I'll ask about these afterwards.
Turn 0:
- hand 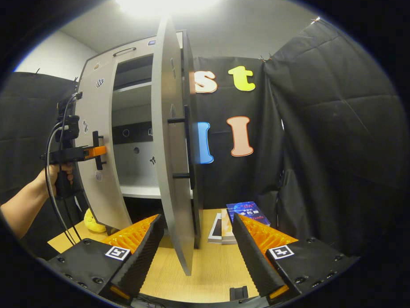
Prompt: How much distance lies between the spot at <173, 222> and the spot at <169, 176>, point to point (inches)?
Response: 1.5 in

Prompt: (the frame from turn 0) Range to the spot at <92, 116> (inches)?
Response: 5.9 in

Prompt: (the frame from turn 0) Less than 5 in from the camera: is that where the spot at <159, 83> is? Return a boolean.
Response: True

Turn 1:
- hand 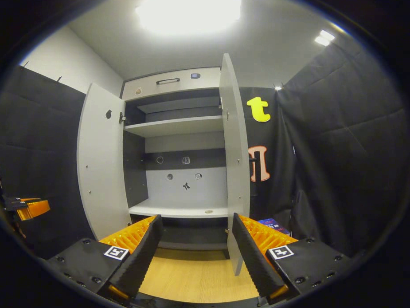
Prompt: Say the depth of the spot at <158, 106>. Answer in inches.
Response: 12.0 in

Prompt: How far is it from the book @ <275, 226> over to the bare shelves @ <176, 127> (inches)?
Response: 13.5 in

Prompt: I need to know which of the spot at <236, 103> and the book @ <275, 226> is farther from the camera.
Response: The book @ <275, 226>

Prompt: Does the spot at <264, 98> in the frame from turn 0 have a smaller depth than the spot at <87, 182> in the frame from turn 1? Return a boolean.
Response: False

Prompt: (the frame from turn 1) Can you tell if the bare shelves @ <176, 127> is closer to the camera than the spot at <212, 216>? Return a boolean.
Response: False

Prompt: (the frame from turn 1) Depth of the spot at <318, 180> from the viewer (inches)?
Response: 11.8 in

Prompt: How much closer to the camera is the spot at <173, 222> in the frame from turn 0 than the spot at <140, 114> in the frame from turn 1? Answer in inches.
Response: 8.8 in

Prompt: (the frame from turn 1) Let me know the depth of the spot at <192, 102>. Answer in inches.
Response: 11.6 in

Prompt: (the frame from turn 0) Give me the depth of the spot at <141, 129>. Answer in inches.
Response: 11.6 in

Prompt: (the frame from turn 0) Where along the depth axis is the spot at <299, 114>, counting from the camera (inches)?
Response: 11.0 in

